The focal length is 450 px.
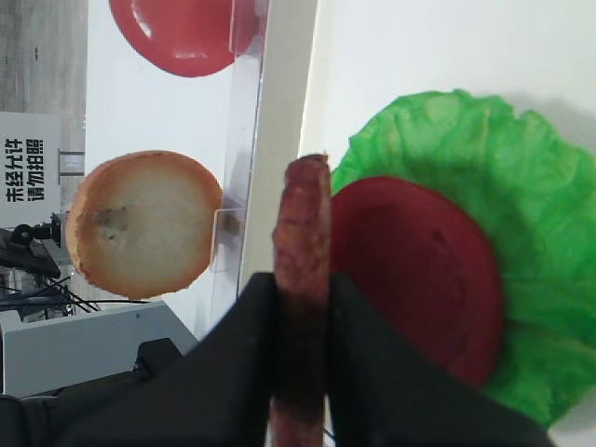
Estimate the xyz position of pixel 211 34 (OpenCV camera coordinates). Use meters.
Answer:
(-0.051, -0.100, 0.261)

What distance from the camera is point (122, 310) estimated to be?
96.0 cm

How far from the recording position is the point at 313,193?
113mm

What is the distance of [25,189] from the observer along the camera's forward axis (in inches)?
112.87

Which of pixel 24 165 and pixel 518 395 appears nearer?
pixel 518 395

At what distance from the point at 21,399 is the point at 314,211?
39.7cm

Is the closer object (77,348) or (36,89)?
(77,348)

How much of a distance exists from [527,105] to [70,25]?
17.522 ft

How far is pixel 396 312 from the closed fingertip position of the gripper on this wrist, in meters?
0.049

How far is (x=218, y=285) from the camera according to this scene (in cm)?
32.0

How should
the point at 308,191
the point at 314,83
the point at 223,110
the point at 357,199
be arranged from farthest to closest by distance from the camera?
the point at 223,110
the point at 314,83
the point at 357,199
the point at 308,191

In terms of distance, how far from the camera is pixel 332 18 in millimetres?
228

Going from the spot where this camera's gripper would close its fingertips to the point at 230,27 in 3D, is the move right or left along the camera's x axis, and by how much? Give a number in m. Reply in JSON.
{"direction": "left", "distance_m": 0.039}

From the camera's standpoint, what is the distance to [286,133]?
0.255 m

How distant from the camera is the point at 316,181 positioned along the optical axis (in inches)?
4.57

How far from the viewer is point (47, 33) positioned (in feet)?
17.150

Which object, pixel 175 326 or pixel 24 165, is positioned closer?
pixel 175 326

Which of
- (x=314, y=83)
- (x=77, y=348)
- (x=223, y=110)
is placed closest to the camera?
(x=314, y=83)

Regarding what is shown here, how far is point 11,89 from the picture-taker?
5.638 metres

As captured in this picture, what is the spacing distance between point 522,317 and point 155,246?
225mm

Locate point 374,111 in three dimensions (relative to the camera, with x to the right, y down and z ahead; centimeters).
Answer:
(3.4, -4.5, 20.8)

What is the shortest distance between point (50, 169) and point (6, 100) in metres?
3.476

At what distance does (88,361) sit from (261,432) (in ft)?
3.163

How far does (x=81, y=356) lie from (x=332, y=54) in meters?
0.894

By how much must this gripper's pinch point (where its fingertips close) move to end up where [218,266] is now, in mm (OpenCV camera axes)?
(-55, 14, 186)

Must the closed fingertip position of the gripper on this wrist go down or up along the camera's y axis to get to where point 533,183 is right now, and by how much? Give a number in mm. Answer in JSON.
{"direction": "up", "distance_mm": 32}

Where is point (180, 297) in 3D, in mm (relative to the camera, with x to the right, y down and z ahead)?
(-111, 82, 420)
